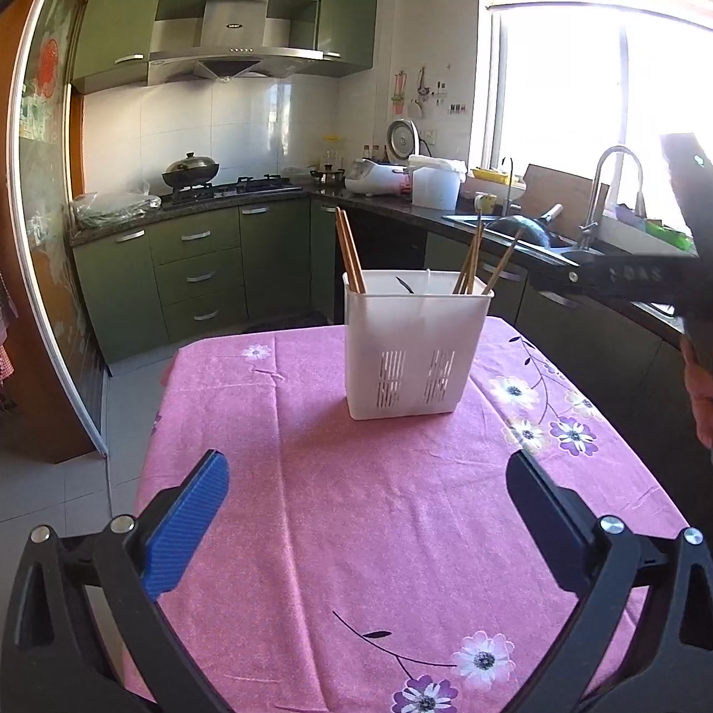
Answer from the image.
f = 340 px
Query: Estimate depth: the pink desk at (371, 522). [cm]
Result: Seen from the camera, the pink desk at (371, 522) lies at a depth of 27.9 centimetres.
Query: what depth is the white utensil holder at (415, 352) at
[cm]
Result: Looking through the camera, the white utensil holder at (415, 352) is about 33.7 centimetres away.
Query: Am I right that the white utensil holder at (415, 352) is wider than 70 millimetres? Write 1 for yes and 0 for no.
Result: 1
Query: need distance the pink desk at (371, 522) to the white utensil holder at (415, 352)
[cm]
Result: Measured point to point, the pink desk at (371, 522) and the white utensil holder at (415, 352) are 17.0 centimetres apart.
